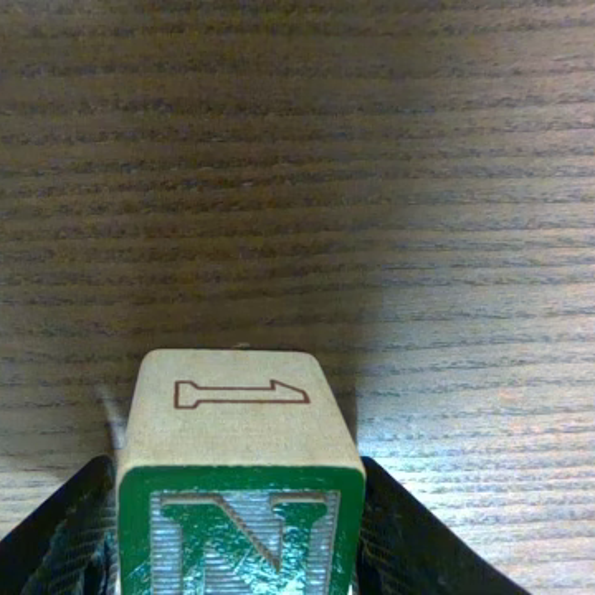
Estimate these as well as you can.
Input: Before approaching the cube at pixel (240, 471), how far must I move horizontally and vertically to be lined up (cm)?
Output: 0.3 centimeters right and 2.6 centimeters up in the gripper's frame.
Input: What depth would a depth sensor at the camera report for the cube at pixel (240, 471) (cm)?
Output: Estimated at 6.4 centimeters.
